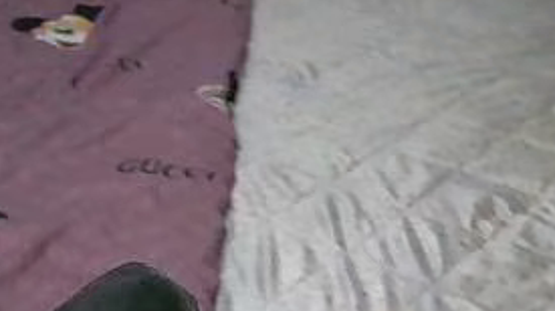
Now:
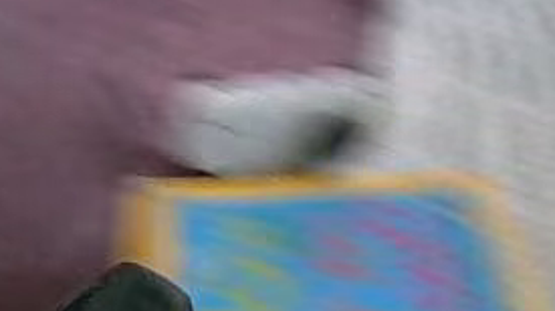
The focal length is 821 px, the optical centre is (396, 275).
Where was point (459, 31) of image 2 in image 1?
out of view
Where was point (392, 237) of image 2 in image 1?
out of view
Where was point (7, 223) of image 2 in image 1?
out of view
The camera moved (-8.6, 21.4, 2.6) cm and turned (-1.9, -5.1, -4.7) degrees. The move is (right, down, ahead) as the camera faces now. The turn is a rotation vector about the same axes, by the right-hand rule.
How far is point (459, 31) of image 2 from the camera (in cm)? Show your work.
Match in image 1: out of view, so can't triangulate
Depth by eye ≈ 66.1 cm
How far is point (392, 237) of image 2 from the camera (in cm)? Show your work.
Match in image 1: out of view, so can't triangulate
Depth by eye ≈ 42.7 cm
